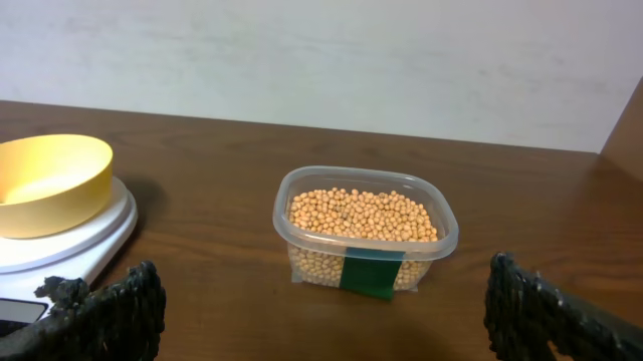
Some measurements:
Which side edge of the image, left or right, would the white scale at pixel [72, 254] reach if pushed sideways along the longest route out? Right.
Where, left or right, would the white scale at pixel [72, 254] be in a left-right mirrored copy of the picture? Right.
